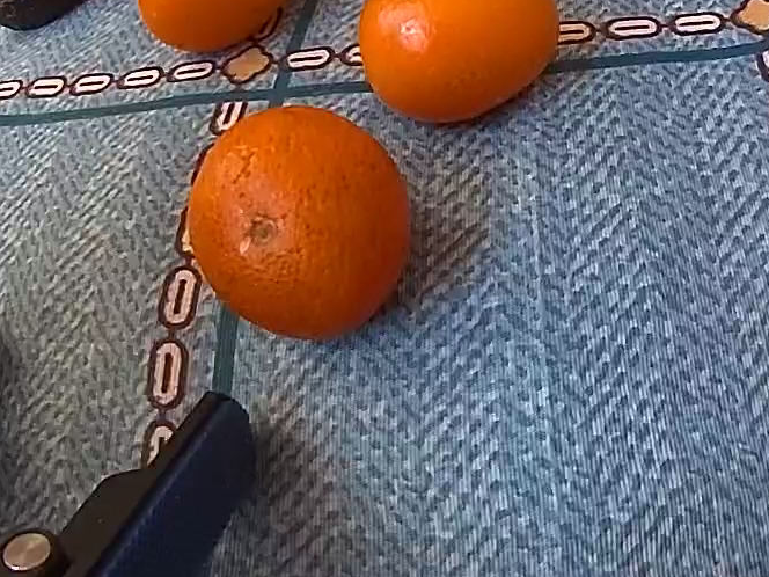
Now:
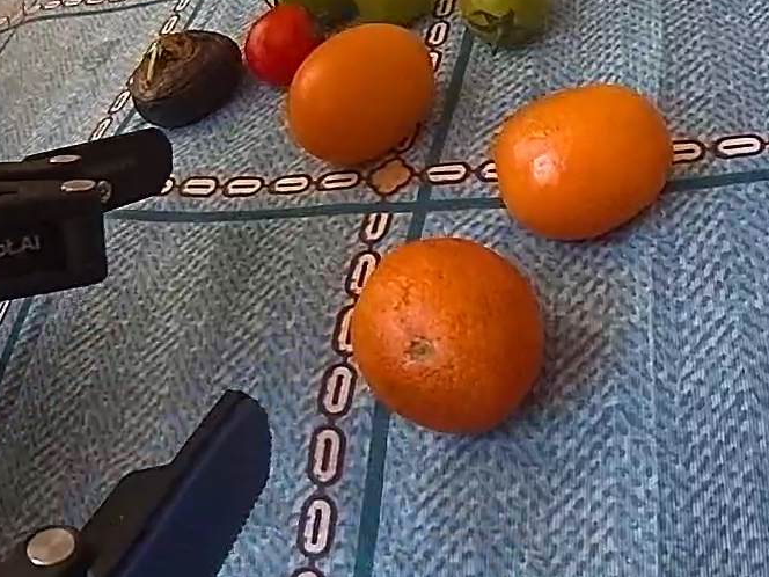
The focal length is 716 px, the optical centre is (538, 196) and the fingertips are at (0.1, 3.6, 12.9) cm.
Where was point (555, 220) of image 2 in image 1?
[425, 96]
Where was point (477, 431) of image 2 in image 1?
[333, 336]
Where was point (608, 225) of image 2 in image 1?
[485, 104]
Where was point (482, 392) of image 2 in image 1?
[334, 283]
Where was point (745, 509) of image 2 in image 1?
[654, 425]
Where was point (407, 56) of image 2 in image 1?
out of view
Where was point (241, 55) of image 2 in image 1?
out of view
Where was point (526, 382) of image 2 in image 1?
[389, 278]
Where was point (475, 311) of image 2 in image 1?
[328, 185]
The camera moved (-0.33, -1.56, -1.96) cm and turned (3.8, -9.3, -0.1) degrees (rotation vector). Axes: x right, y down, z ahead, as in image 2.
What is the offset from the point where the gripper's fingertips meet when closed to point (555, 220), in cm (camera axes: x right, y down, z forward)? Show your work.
Match in image 1: (425, 96)
Lens distortion: small
With the camera's turn undone = (425, 96) rotated by (-3.8, 9.3, 0.1) degrees = (543, 145)
Parallax in y = 145 - 220 = -75 px
Pixels from centre = 145 - 196 = -51 px
Depth = (focal length × move down - pixels from centre × move ahead) / parallax = (716 × (-1.56) - (-51) × (-1.96)) / (-75) = (-1116.96 - 99.96) / (-75) = -1216.92 / (-75) = 16.2 cm
Right of the camera = (x - centre x) × depth / focal length = (555 - 538) × 16.2 / 716 = 0.4 cm
Down from the camera = (y - centre y) × depth / focal length = (220 - 196) × 16.2 / 716 = 0.5 cm
Offset = (right, down, depth) - fingertips = (0.4, 0.5, 16.2) - (0.1, 3.6, 12.9) = (0.3, -3.1, 3.3) cm
Would the fingertips close on that exact spot? no
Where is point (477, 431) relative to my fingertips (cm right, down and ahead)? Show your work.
Match in image 1: (333, 336)
Lens distortion: too large to triangulate
Depth by eye ≈ 13.4 cm
Right of the camera ≈ -1.2 cm
Down from the camera ≈ 4.6 cm
Offset = (right, down, depth) - fingertips = (-1.2, 4.6, 13.4) - (0.1, 3.6, 12.9) = (-1.3, 1.0, 0.5) cm
Would the fingertips close on that exact spot? maybe
